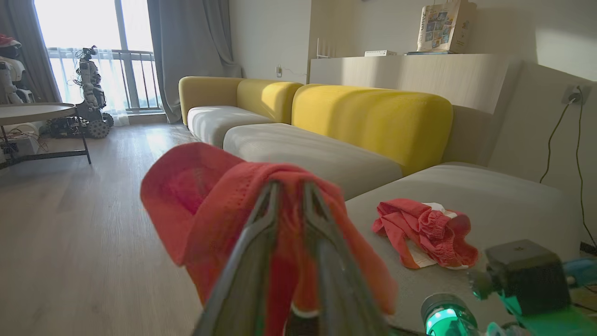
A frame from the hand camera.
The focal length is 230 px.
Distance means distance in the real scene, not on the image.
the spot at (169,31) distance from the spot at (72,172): 232 cm
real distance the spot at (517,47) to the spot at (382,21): 101 cm
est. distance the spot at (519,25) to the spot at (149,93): 394 cm
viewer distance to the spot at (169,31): 304 cm
